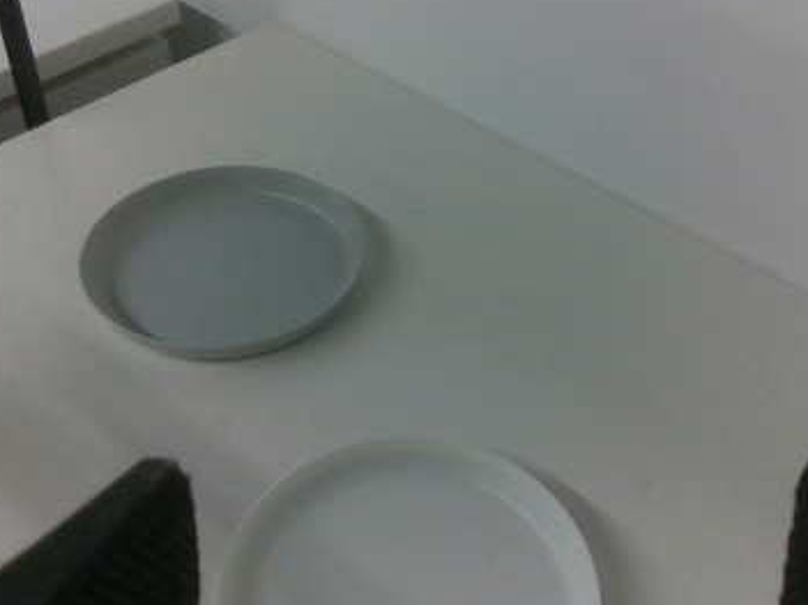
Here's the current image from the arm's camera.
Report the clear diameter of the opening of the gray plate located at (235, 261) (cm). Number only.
16.9

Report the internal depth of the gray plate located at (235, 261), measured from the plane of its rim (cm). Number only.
1.5

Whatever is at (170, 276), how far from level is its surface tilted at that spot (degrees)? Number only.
1

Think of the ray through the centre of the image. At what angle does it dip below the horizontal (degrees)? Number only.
44

